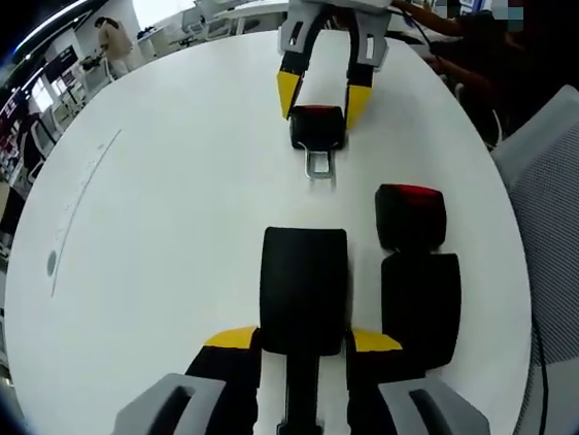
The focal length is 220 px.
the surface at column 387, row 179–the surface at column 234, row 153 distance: 15 cm.
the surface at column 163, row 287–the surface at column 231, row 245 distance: 7 cm.
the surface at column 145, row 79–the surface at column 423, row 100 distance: 61 cm.
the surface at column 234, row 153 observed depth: 21 cm.
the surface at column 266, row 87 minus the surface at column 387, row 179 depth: 9 cm.
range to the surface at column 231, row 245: 16 cm.
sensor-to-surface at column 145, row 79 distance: 39 cm.
